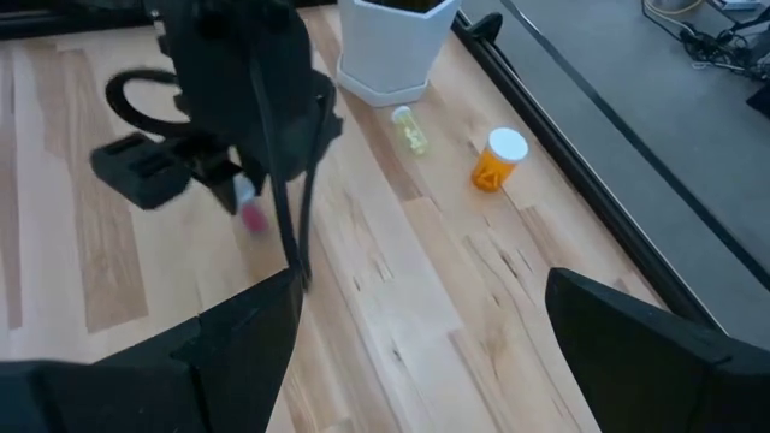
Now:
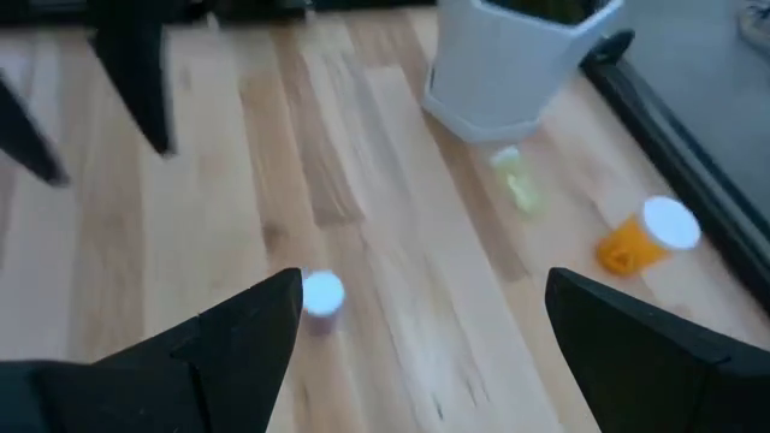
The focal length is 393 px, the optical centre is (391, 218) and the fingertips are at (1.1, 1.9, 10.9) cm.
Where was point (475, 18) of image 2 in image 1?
[361, 12]
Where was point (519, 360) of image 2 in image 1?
[414, 251]
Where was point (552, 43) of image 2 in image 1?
[415, 26]
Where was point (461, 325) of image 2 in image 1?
[372, 232]
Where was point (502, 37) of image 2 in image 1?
[382, 24]
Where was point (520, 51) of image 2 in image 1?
[394, 33]
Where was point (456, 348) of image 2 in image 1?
[368, 247]
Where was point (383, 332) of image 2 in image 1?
[316, 241]
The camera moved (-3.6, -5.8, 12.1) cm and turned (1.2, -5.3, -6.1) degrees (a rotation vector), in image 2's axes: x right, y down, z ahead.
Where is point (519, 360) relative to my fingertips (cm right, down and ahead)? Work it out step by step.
In image 1: (414, 251)
Lens distortion: small
Corrected for the turn = (414, 251) rotated by (-1.2, 5.3, 6.1) degrees = (447, 264)
Parallax in y = 264 - 360 = -96 px
Pixels from centre = 264 - 218 = 46 px
Depth = (focal length * move down - pixels from centre * move ahead) / parallax = (393 * (-5.8) - 46 * 12.1) / (-96) = (-2279.4 - 556.6) / (-96) = -2836 / (-96) = 29.5 cm
Right of the camera = (x - centre x) * depth / focal length = (519 - 391) * 29.5 / 393 = 9.6 cm
Down from the camera = (y - centre y) * depth / focal length = (360 - 218) * 29.5 / 393 = 10.7 cm
Offset = (right, down, depth) - fingertips = (9.6, 10.7, 29.5) - (1.1, 1.9, 10.9) = (8.5, 8.8, 18.6) cm
Would the fingertips close on that exact spot? no
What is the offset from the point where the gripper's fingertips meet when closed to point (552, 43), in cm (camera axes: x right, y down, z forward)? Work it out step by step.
In image 1: (415, 26)
Lens distortion: small
Corrected for the turn = (415, 26) rotated by (-1.2, 5.3, 6.1) degrees = (471, 39)
Parallax in x = 471 - 552 = -81 px
Pixels from centre = 471 - 391 = 80 px
Depth = (focal length * move right - pixels from centre * move ahead) / parallax = (393 * (-3.6) - 80 * 12.1) / (-81) = (-1414.8 - 968) / (-81) = -2382.8 / (-81) = 29.4 cm
Right of the camera ≈ 12.2 cm
Down from the camera ≈ -13.2 cm
Offset = (right, down, depth) - fingertips = (12.2, -13.2, 29.4) - (1.1, 1.9, 10.9) = (11.1, -15.1, 18.5) cm
Would the fingertips close on that exact spot? no
